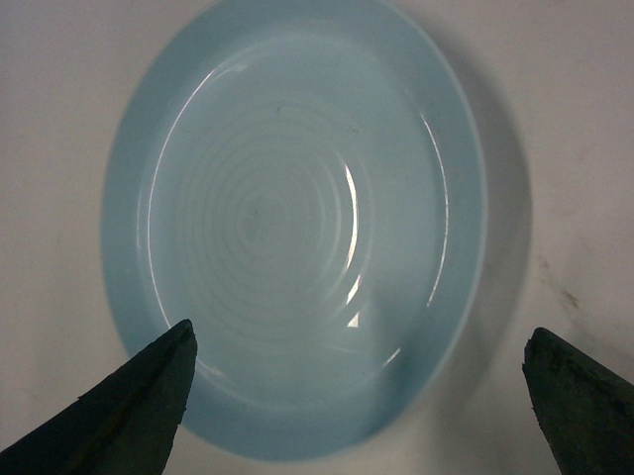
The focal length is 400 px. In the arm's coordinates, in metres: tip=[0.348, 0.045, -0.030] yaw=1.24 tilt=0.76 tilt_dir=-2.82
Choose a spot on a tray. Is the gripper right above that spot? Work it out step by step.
Tray: pixel (298, 219)
Where the gripper would land: (414, 319)
Offset right in the picture ≈ -0.050 m
Offset up in the picture ≈ 0.038 m
Picture right, in the arm's axes = (cos(yaw), sin(yaw)) = (cos(1.24), sin(1.24)) = (0.325, 0.946)
Picture up, in the arm's axes = (-sin(yaw), cos(yaw)) = (-0.946, 0.325)
Move = offset right · picture right + offset up · picture up = -0.050 · (0.325, 0.946) + 0.038 · (-0.946, 0.325) = (-0.052, -0.035) m
Target = tip + move = (0.348, 0.045) + (-0.052, -0.035) = (0.296, 0.010) m
Distance to move = √((-0.052)² + (-0.035)²) = 0.063 m
Lined up (within 0.02 m)? 0.063 ≥ 0.02, so no
